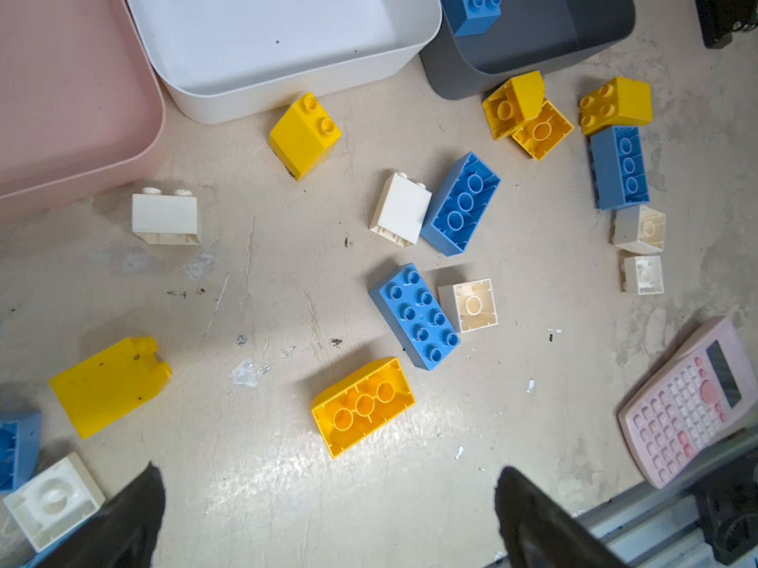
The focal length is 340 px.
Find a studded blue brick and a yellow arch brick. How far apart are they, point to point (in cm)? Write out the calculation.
Studded blue brick: pixel (620, 178), depth ≈ 28.2 cm
Yellow arch brick: pixel (620, 103), depth ≈ 27.6 cm
Difference in the image plane ≈ 5.6 cm
Depth difference = 28.2 - 27.6 = 0.6 cm
Distance = √(difference in the image plane² + depth difference²) = √(5.6² + 0.6²) = 5.6 cm
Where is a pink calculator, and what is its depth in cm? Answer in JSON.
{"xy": [700, 392], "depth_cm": 30.3}
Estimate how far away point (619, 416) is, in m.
0.291
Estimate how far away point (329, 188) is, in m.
0.236
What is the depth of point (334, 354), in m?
0.230
